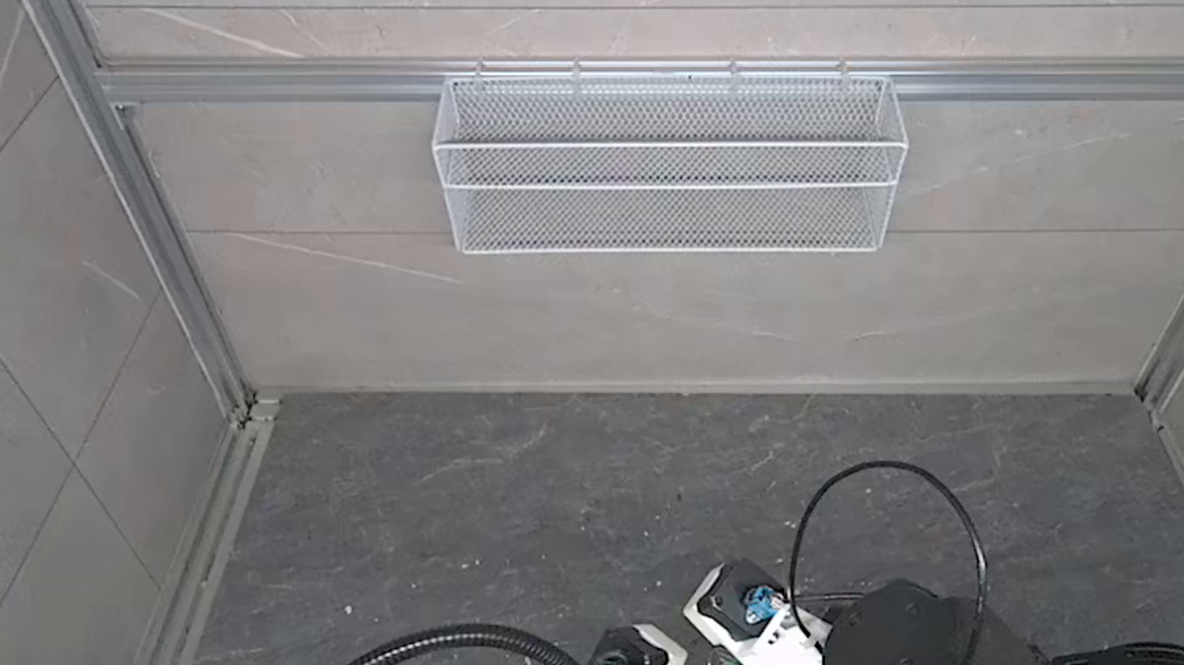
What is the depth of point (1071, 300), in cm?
116.4
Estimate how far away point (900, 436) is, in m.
1.188
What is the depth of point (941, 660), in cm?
37.1
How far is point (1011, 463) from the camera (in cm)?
116.1
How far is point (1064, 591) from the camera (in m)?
1.049
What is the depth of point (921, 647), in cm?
38.0
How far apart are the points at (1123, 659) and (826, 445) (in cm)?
78.5
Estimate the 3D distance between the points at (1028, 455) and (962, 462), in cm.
8.2
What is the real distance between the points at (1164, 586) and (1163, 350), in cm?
33.3
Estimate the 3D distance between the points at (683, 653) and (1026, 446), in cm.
79.5
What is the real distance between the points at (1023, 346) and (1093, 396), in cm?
14.1
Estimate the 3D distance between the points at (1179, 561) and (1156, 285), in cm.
33.0
